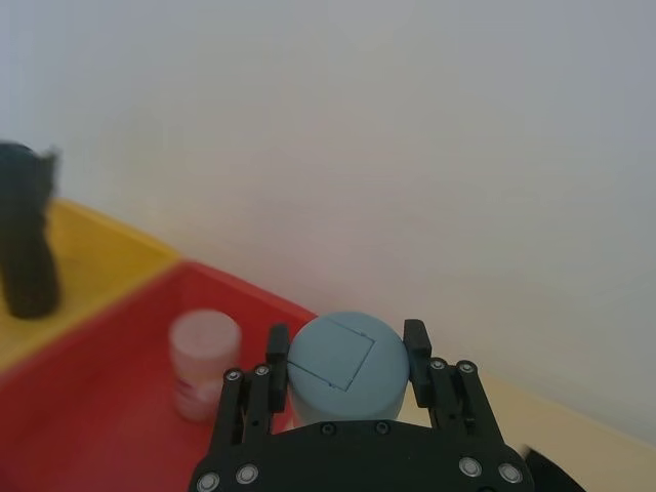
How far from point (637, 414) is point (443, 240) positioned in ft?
0.695

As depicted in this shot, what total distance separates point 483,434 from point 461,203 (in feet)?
0.759

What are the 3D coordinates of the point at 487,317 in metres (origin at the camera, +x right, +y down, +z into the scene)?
(0.139, 0.063, 0.355)

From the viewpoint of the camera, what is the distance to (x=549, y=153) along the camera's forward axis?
0.278 m

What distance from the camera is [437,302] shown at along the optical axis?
1.230 ft

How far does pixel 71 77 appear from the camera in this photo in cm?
48.5

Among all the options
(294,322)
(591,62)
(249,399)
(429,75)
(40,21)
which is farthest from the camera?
(40,21)

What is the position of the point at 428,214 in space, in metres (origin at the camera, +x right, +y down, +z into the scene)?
(0.085, -0.027, 0.344)

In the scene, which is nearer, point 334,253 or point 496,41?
point 496,41

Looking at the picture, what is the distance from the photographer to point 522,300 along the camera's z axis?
0.332 metres

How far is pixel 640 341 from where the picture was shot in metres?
0.304

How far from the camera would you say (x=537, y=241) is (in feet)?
1.006

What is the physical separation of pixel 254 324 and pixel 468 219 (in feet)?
0.693

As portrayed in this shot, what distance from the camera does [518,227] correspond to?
0.310 m

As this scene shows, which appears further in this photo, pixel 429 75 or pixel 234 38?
pixel 234 38

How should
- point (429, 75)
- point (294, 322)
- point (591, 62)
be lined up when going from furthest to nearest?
point (294, 322) → point (429, 75) → point (591, 62)

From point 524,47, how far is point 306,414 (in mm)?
260

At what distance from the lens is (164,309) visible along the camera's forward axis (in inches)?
14.67

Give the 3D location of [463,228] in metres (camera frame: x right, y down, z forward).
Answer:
(0.111, -0.015, 0.333)

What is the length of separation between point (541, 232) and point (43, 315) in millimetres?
456

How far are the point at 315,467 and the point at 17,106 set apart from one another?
66.6 cm

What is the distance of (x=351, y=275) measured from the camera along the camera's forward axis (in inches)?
16.31
